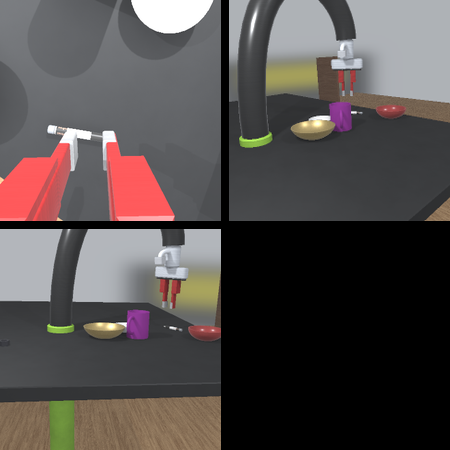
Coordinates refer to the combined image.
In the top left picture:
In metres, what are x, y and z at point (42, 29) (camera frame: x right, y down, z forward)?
(-0.076, -0.091, 0.207)

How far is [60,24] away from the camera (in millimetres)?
207

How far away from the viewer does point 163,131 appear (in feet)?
0.802

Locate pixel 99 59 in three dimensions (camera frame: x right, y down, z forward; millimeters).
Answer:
(-13, -59, 219)

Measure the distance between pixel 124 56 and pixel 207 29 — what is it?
0.099 metres

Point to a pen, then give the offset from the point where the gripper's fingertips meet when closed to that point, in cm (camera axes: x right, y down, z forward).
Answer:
(80,133), offset (-2.0, -0.1, 7.0)

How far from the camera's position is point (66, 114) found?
230 millimetres

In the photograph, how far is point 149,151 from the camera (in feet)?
0.818

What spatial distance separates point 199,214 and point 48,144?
0.772ft

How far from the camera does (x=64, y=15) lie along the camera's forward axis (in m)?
0.206

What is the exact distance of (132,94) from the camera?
23.1 centimetres

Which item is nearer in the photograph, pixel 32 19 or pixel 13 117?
pixel 32 19

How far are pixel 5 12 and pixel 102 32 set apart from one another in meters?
0.108

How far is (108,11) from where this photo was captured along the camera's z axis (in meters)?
0.208

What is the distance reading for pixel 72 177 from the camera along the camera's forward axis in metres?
0.250

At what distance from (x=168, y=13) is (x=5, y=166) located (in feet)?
0.889
